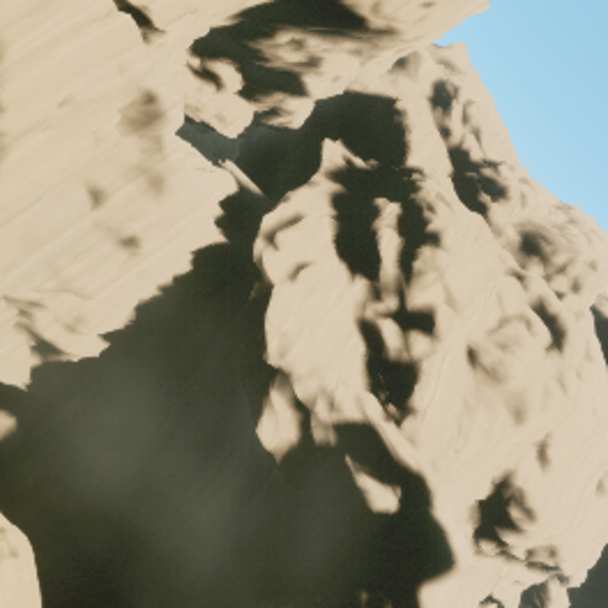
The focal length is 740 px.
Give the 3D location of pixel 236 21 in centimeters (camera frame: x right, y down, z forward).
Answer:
(-372, -1567, 3879)

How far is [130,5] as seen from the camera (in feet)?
94.1

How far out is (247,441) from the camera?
3701 centimetres

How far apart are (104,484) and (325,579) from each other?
10.3 meters

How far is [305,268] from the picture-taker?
1547 inches

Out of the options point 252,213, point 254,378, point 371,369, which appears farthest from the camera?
point 252,213

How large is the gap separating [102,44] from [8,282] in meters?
10.7

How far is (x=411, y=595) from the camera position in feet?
110

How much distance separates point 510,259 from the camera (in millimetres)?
52211

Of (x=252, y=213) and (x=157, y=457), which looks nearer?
(x=157, y=457)

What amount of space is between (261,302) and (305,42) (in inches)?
612

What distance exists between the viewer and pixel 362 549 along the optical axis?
33.0m

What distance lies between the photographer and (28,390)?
3263cm

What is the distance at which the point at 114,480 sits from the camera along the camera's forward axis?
3510 centimetres

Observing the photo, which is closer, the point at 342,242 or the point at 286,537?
the point at 286,537

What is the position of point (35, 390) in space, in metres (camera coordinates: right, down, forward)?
(-12.13, 3.78, 33.02)

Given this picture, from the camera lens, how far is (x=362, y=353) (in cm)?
3934

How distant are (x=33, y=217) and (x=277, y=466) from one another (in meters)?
14.9

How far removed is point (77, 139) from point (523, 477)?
29424 mm

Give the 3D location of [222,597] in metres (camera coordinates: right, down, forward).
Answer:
(-3.92, 12.55, 35.49)

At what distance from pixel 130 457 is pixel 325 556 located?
913cm

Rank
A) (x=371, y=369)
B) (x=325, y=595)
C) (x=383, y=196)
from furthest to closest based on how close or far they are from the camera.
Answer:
(x=383, y=196) → (x=371, y=369) → (x=325, y=595)

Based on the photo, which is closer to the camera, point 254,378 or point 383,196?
point 254,378
